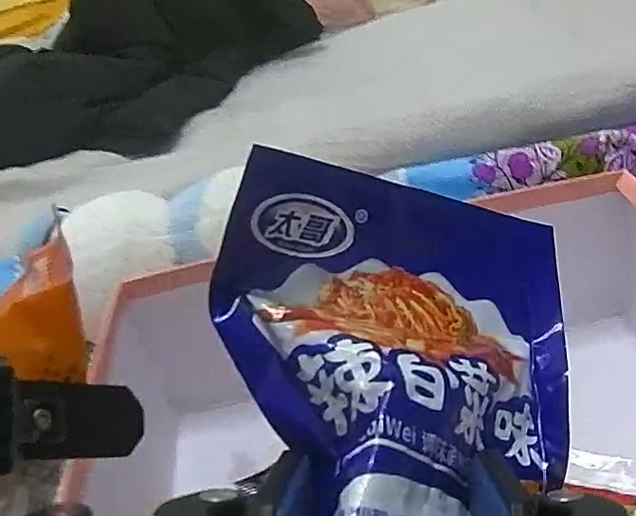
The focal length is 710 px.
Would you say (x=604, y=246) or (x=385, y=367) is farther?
(x=604, y=246)

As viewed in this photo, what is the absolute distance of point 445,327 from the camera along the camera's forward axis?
15.1 cm

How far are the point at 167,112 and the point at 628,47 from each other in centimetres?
55.3

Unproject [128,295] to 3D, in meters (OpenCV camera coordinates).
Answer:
(-0.121, 0.023, 0.437)

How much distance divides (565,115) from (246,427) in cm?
45.1

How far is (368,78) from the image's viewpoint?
80.9cm

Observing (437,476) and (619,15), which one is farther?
(619,15)

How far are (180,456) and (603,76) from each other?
1.879 ft

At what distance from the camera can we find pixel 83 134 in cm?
81.5

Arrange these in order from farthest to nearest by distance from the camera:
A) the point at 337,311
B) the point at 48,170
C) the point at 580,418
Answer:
the point at 48,170 → the point at 580,418 → the point at 337,311

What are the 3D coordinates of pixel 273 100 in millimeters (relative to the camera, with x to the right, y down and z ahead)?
(-55, -190, 836)

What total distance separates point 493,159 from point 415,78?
0.665ft

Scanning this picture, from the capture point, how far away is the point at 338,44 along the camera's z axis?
0.96m

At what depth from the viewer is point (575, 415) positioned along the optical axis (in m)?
0.41

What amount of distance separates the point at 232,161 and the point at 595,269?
38.6 cm

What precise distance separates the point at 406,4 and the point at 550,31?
1.320 ft

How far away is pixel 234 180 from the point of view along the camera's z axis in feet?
1.80

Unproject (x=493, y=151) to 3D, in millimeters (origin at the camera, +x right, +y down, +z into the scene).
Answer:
(171, -106, 675)

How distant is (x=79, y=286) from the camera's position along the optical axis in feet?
1.76

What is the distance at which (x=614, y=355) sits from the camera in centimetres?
44.2

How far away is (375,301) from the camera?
0.15 meters

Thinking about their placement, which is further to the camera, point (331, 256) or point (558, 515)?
point (331, 256)

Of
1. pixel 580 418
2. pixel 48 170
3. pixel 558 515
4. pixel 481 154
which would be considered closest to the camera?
pixel 558 515
